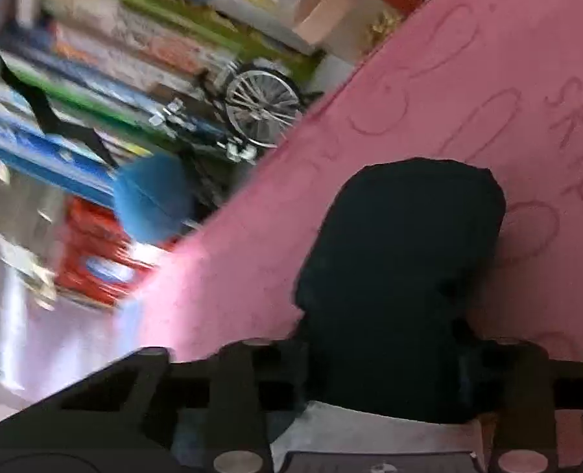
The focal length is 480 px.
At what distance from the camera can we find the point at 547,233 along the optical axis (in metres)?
0.137

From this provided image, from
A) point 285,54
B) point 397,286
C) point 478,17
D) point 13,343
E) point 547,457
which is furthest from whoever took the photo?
point 13,343

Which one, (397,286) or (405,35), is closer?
(397,286)

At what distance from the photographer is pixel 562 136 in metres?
0.139

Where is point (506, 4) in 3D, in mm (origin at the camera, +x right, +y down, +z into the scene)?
(88, -99, 176)

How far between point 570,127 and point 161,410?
5.58 inches

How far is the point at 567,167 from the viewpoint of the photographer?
0.443 feet

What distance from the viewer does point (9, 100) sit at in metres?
0.399

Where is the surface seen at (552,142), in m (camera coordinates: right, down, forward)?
(0.085, -0.031, 0.142)

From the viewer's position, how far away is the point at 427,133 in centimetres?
20.3

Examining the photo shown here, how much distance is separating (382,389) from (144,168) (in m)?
0.362

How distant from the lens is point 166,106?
0.427m

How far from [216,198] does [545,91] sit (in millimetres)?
355

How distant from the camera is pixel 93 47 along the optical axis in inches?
14.73

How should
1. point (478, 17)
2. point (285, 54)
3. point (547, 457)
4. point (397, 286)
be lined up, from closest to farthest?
point (547, 457), point (397, 286), point (478, 17), point (285, 54)

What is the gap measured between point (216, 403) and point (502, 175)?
12.9cm

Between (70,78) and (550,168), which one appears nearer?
(550,168)

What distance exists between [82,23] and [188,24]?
9.5 cm

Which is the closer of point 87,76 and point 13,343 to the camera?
point 87,76

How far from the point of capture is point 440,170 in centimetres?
13.5

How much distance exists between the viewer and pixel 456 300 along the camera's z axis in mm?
119

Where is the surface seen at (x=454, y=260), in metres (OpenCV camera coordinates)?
(0.041, 0.006, 0.120)

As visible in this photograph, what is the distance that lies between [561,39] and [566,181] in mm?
57
